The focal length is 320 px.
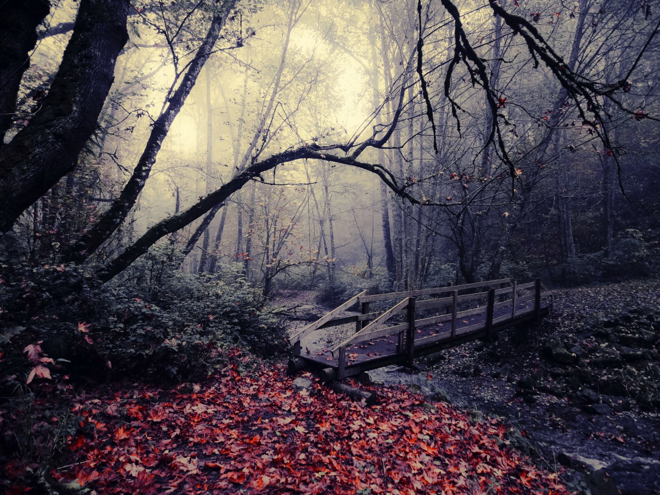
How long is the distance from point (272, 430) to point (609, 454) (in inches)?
236

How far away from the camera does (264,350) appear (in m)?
8.42

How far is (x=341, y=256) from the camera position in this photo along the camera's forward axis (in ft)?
120

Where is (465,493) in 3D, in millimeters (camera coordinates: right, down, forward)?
(1676, 3025, 3848)

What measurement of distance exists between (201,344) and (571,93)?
662 centimetres

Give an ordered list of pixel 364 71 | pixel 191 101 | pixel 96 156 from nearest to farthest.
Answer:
pixel 96 156
pixel 364 71
pixel 191 101

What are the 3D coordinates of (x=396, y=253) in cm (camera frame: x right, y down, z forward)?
(359, 32, 1693)

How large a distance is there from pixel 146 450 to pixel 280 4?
1884 cm

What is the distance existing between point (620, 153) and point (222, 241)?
98.6 ft

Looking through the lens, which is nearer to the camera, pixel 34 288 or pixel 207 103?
pixel 34 288

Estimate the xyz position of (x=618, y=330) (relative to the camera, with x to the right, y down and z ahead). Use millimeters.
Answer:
(8198, 2356, 8649)

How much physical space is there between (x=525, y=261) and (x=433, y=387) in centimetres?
1134

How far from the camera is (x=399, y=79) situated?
18.4 ft

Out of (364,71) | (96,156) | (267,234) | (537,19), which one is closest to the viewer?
(537,19)

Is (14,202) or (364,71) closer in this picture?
(14,202)

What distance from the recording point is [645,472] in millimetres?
5032

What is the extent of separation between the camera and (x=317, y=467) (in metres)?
3.90

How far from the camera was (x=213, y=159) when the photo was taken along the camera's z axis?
29501mm

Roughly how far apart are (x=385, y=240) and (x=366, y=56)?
1038 centimetres

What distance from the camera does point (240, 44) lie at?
724 centimetres

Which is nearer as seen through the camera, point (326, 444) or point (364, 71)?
point (326, 444)

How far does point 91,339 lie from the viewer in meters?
5.11

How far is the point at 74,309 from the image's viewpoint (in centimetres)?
524
